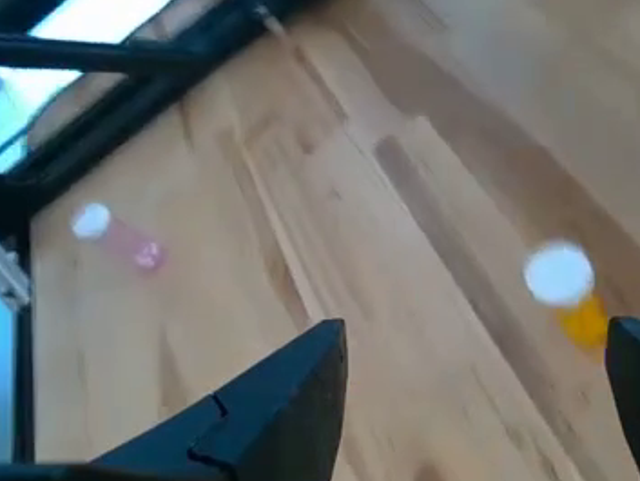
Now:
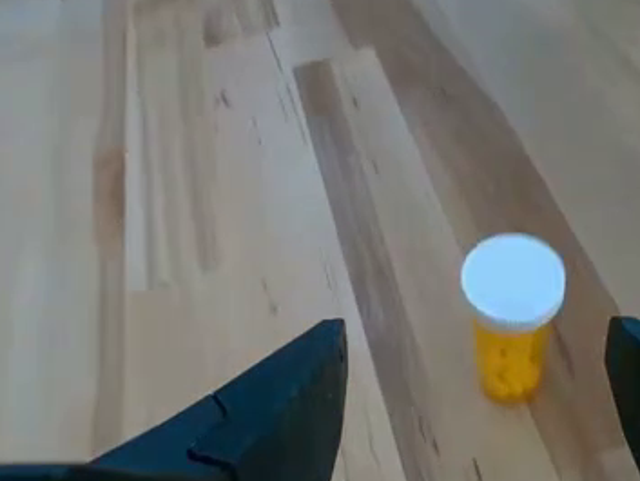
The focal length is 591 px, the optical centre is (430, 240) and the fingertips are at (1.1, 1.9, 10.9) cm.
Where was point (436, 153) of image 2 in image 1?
[494, 184]
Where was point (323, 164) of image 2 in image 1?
[420, 221]
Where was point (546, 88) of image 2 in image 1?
[558, 101]
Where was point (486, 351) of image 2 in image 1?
[563, 321]
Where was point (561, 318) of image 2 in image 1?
[612, 278]
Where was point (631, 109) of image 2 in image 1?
[628, 98]
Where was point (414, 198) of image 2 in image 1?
[490, 224]
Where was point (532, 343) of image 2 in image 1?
[595, 305]
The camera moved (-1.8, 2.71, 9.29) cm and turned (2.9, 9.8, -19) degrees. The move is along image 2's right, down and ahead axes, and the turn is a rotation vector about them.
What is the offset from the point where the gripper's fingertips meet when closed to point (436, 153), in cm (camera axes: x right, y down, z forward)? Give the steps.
In image 1: (494, 184)
Lens distortion: small
Without the rotation = (494, 184) rotated by (-2.9, -9.8, 19) degrees = (404, 221)
Shift in y = 221 − 153 = 68 px
Pixels from centre = 221 − 240 = -19 px
Depth = (focal length × move down − pixels from centre × move ahead) / shift = (591 × 2.71 − (-19) × 9.29) / 68 = (1601.61 − (-176.51)) / 68 = 1778.12 / 68 = 26.1 cm
Right of the camera = (x − centre x) × depth / focal length = (436 − 430) × 26.1 / 591 = 0.3 cm
Down from the camera = (y − centre y) × depth / focal length = (153 − 240) × 26.1 / 591 = -3.8 cm
Offset = (right, down, depth) − fingertips = (0.3, -3.8, 26.1) − (1.1, 1.9, 10.9) = (-0.8, -5.7, 15.2) cm
Between the fingers? no
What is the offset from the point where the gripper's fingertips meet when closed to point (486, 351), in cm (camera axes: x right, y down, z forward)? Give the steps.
In image 1: (563, 321)
Lens distortion: small
Without the rotation = (563, 321) rotated by (-2.9, -9.8, 19) degrees = (424, 372)
Shift in x = 424 − 486 = -62 px
Pixels from centre = 424 − 430 = -6 px
Depth = (focal length × move right − pixels from centre × move ahead) / shift = (591 × (-1.8) − (-6) × 9.29) / (-62) = (-1063.8 − (-55.74)) / (-62) = -1008.06 / (-62) = 16.3 cm
Right of the camera = (x − centre x) × depth / focal length = (486 − 430) × 16.3 / 591 = 1.5 cm
Down from the camera = (y − centre y) × depth / focal length = (351 − 240) × 16.3 / 591 = 3.1 cm
Offset = (right, down, depth) − fingertips = (1.5, 3.1, 16.3) − (1.1, 1.9, 10.9) = (0.4, 1.2, 5.4) cm
Between the fingers? no
